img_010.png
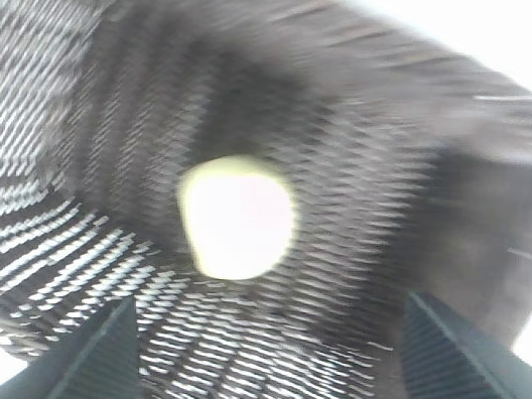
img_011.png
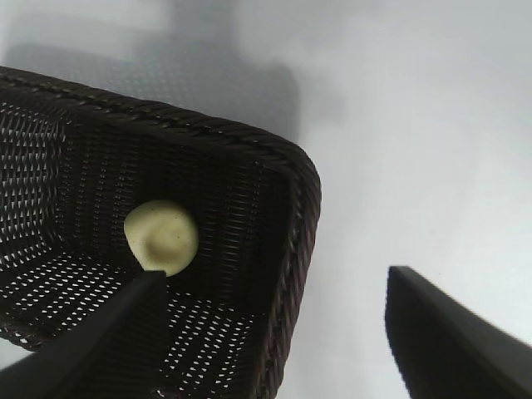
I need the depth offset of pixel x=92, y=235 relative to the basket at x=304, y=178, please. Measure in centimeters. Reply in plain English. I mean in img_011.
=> It's 15.3cm farther away.
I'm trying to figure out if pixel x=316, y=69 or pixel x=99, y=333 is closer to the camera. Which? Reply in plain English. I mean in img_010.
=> It looks like pixel x=99, y=333 is nearer.
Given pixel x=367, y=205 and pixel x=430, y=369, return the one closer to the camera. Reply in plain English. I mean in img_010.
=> Pixel x=430, y=369 is the nearer one.
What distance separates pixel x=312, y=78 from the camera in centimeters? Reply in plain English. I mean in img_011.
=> I'd estimate 32.5cm.
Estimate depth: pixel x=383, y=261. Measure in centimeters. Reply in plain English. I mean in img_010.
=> Depth: 23.4cm.
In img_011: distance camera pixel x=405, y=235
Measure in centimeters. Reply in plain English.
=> It's about 31.3cm away.
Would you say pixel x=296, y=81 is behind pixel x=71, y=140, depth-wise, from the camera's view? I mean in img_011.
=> No.
